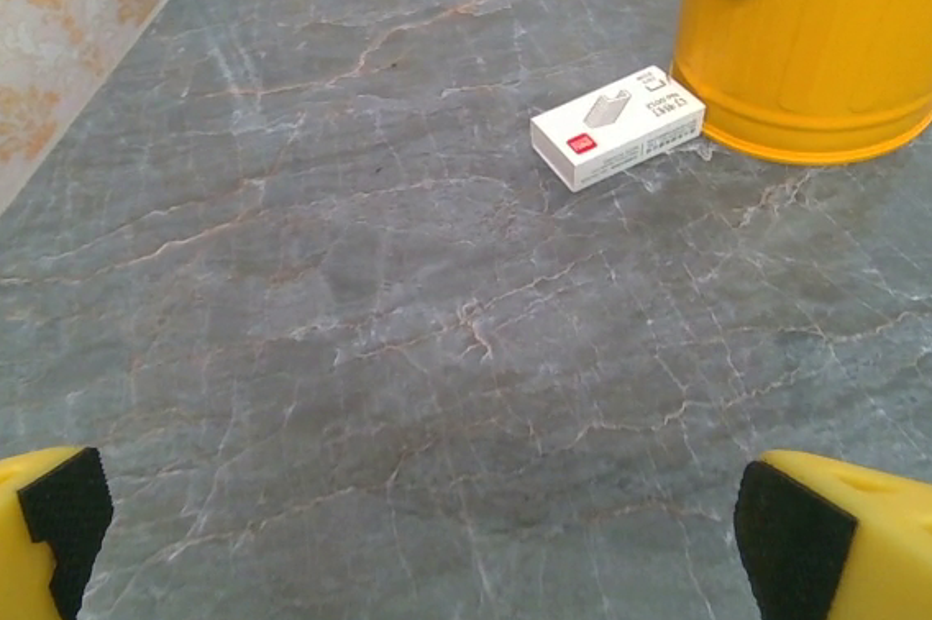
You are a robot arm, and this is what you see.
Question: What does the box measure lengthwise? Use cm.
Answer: 5.7 cm

